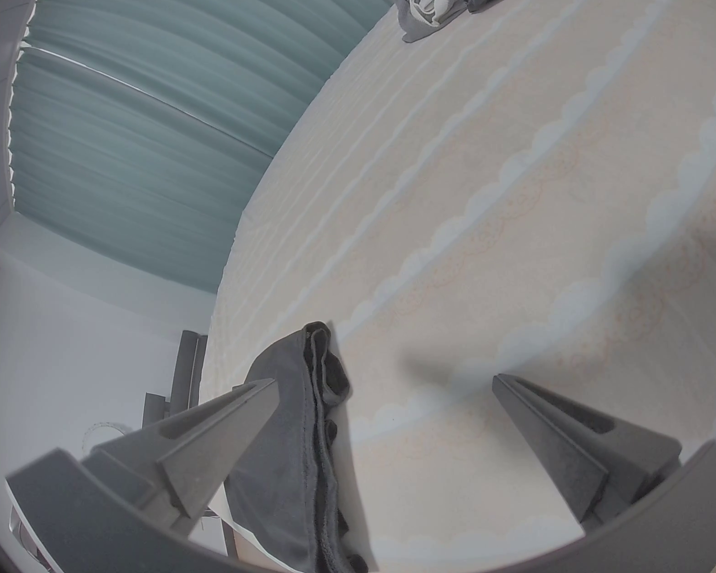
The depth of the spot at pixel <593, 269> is 67 millimetres.
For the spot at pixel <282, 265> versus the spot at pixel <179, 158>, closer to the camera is the spot at pixel <282, 265>.
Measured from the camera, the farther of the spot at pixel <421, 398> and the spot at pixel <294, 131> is the spot at pixel <294, 131>.
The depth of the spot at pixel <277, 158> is 995 millimetres.
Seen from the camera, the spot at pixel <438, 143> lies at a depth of 160 millimetres.
